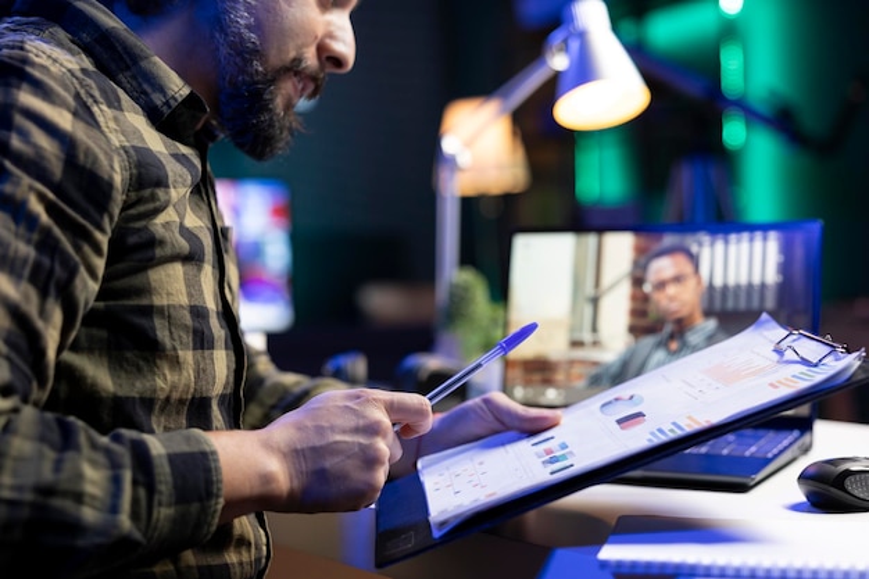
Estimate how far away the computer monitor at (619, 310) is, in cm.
101.4
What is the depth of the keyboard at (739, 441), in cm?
89.7
